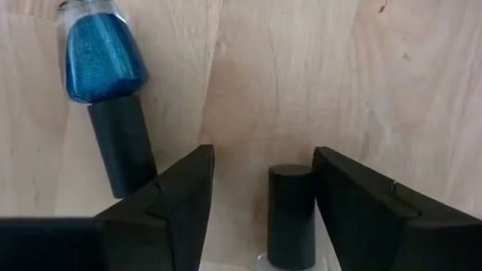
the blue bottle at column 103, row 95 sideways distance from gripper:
left by 0.045 metres
